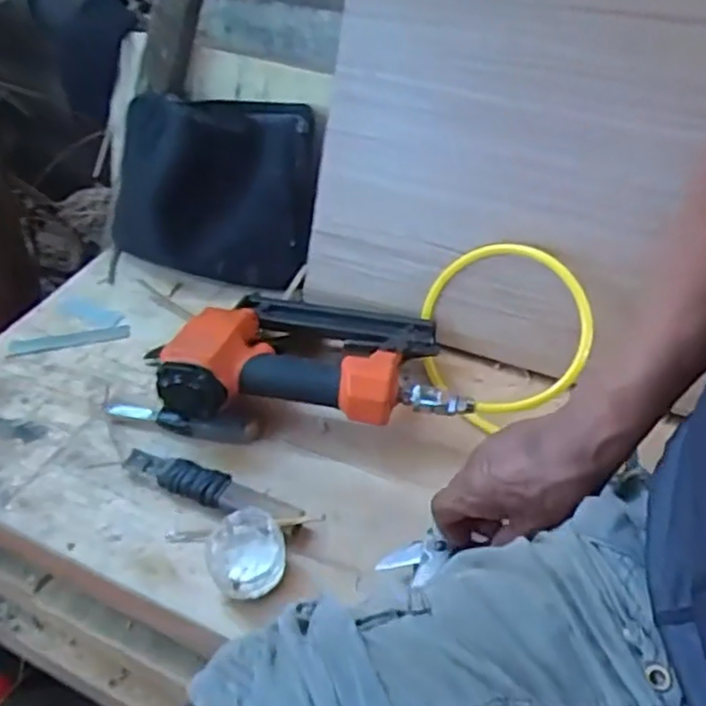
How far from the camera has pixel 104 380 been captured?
25.43 inches

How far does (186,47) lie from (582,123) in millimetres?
444

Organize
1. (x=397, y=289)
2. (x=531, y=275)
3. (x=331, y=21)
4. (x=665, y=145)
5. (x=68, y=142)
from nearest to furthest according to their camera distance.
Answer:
1. (x=665, y=145)
2. (x=531, y=275)
3. (x=397, y=289)
4. (x=331, y=21)
5. (x=68, y=142)

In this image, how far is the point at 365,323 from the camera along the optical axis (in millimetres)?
630

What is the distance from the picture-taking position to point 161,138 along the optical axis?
664mm

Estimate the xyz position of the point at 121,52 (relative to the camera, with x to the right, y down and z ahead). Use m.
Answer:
(-0.271, -0.353, 0.796)

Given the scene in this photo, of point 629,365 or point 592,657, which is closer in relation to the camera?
point 592,657

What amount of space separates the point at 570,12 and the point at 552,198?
5.64 inches

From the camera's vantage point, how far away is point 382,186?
25.27 inches

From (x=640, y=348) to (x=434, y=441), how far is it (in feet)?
0.732

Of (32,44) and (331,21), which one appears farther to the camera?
(32,44)

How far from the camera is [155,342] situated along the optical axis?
67.3 centimetres

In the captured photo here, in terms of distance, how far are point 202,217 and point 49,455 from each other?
0.868ft

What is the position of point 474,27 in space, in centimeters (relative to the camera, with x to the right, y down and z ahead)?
(10.2, -27.1, 56.5)

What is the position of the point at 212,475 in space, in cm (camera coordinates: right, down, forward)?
(-11.1, 9.7, 53.5)

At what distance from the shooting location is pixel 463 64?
0.575 metres

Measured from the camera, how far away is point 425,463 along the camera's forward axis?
0.557 m

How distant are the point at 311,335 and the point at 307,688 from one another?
37.0 cm

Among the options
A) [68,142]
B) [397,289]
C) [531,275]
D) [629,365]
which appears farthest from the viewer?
[68,142]

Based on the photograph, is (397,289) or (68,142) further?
(68,142)

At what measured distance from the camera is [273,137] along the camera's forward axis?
0.703m

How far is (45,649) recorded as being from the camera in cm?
59.4

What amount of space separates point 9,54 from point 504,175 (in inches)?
40.57
